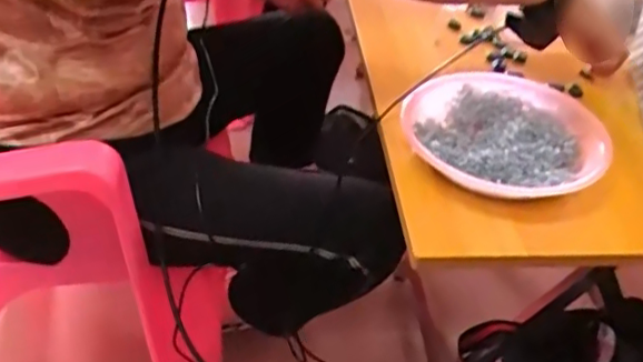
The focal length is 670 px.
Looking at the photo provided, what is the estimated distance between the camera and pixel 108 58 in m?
0.67

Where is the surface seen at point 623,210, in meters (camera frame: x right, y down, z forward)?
(0.269, 0.026, 0.595)

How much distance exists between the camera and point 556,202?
1.977ft

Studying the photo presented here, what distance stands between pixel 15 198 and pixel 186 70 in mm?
249

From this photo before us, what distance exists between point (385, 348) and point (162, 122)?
2.294 ft

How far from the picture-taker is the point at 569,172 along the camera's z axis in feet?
2.02

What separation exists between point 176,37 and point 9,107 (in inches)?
7.25

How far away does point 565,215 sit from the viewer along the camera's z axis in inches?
23.28

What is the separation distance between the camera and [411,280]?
3.891 ft

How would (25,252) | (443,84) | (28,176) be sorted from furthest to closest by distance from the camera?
(25,252)
(443,84)
(28,176)

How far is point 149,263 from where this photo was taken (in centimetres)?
74.6

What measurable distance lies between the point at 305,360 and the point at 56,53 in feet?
1.53

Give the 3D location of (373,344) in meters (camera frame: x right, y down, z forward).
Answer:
(0.097, 0.307, 1.251)

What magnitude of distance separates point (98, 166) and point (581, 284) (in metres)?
0.59

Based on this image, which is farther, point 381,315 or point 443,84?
point 381,315

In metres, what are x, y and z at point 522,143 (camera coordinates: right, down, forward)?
(0.188, -0.035, 0.627)

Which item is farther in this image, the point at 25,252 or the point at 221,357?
the point at 221,357

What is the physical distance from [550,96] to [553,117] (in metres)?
0.04

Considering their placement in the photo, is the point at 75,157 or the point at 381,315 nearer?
the point at 75,157

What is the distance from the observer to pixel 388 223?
2.495ft

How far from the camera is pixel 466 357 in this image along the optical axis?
93.5cm

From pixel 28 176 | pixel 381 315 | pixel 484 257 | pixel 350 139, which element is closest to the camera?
pixel 484 257

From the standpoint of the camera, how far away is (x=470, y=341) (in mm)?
922
